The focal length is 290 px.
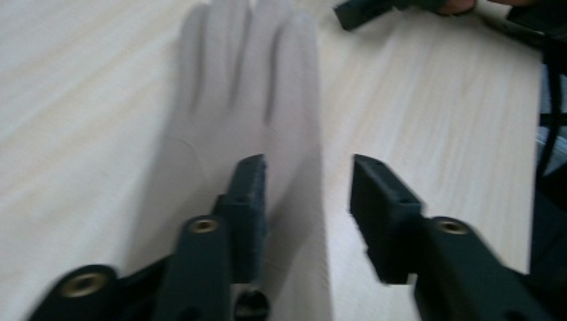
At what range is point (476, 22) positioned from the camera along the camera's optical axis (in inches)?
11.27

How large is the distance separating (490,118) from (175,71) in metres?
0.240

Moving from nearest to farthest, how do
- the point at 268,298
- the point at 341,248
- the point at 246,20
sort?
the point at 268,298 < the point at 341,248 < the point at 246,20

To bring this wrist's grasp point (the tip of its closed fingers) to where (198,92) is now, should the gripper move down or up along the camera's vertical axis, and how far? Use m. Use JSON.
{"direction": "up", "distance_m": 0.049}

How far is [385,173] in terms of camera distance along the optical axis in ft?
0.292

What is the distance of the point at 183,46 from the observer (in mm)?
194

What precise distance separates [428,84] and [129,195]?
22.7cm

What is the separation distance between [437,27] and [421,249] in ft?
0.887

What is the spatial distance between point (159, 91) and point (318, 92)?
103 millimetres

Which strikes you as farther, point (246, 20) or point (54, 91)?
point (246, 20)

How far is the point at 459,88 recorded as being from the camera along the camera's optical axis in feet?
0.781

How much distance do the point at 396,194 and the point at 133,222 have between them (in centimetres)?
12.5

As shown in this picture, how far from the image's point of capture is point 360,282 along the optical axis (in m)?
0.155

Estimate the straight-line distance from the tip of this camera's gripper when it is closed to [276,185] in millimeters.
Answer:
51

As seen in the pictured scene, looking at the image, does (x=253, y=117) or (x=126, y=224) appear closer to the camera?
(x=126, y=224)

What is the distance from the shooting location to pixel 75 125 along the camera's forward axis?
0.156 meters

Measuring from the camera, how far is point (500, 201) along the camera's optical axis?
0.650 feet

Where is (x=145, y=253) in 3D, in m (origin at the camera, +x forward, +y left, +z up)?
(0.134, 0.064, -0.043)

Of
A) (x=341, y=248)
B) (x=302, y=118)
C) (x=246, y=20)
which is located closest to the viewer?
(x=341, y=248)

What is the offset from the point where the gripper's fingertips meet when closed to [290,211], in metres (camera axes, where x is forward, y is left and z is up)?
(0.043, 0.006, -0.020)

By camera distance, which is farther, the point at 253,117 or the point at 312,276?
the point at 253,117

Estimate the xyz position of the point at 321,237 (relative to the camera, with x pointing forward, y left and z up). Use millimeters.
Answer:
(156, -20, -41)

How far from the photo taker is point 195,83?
18.1 cm

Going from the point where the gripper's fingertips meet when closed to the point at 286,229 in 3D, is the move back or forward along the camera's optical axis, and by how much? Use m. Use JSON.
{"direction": "forward", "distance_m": 0.036}

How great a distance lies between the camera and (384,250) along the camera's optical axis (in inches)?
3.06

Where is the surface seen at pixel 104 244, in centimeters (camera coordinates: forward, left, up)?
(13.6, 8.4, -3.9)

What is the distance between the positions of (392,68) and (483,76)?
0.090 meters
